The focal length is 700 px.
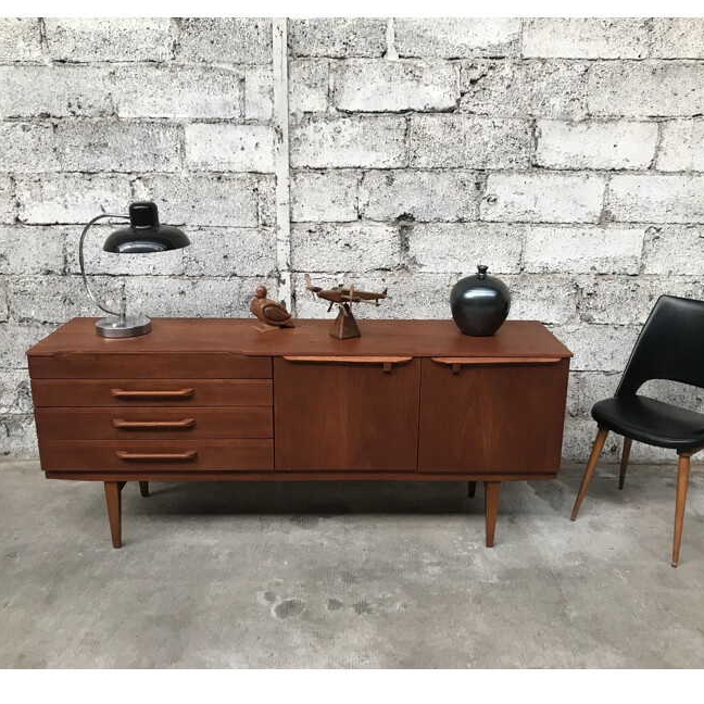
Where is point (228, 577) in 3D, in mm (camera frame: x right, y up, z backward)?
(-438, -801, -2491)

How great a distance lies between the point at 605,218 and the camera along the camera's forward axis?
302 cm

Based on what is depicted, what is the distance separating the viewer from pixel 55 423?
256 centimetres

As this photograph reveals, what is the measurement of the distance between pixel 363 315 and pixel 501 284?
691 millimetres

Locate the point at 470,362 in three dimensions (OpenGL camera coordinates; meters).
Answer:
(0.43, -0.04, -2.48)

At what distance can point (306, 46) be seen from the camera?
9.35 feet

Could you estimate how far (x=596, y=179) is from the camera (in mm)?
2982

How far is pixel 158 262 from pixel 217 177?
47 cm

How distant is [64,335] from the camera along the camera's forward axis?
8.81 feet

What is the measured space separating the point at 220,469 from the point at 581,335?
1.72 m

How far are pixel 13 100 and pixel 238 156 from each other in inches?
38.1

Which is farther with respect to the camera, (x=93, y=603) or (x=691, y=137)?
(x=691, y=137)

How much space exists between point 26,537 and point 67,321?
37.9 inches

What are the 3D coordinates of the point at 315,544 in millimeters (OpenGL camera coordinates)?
(-140, -742, -2690)

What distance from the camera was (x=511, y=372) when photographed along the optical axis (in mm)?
2501

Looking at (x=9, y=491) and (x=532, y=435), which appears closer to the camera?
(x=532, y=435)

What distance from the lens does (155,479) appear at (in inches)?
105

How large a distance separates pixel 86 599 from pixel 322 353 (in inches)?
45.3

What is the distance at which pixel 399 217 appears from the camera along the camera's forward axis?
3.04 metres

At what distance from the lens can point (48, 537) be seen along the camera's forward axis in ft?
9.00
